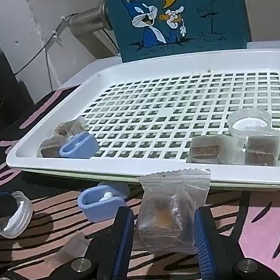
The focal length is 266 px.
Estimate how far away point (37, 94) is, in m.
0.641
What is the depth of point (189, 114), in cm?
28.8
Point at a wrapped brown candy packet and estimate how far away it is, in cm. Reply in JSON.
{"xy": [165, 217], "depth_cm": 11.7}
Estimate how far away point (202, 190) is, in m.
0.125
